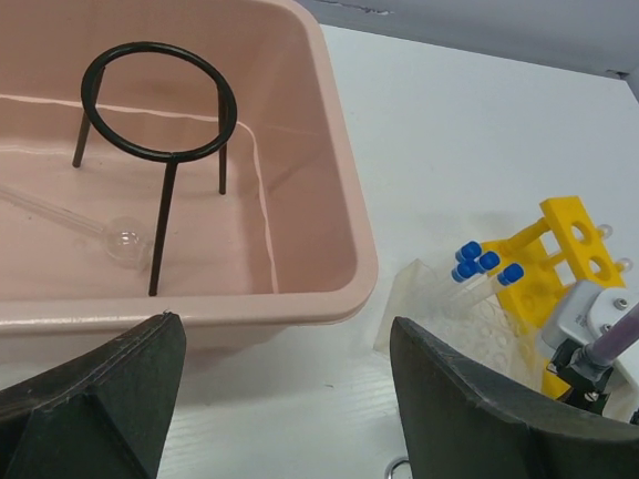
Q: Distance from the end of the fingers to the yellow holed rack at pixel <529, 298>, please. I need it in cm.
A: 37 cm
